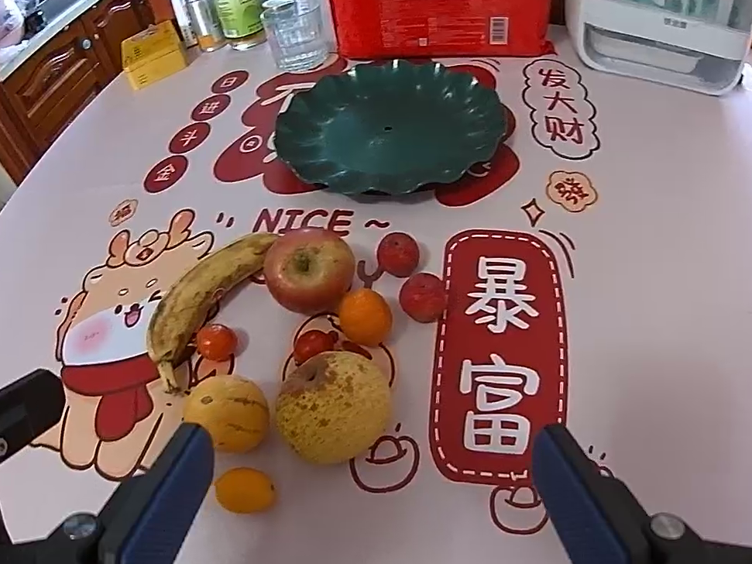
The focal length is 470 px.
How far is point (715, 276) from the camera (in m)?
0.325
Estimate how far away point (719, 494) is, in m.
0.233
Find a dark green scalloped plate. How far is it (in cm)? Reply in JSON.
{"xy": [398, 125], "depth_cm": 46.3}
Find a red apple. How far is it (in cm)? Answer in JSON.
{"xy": [307, 268], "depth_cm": 32.2}
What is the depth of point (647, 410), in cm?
27.6
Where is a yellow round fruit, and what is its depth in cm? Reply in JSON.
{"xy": [235, 411], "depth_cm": 26.4}
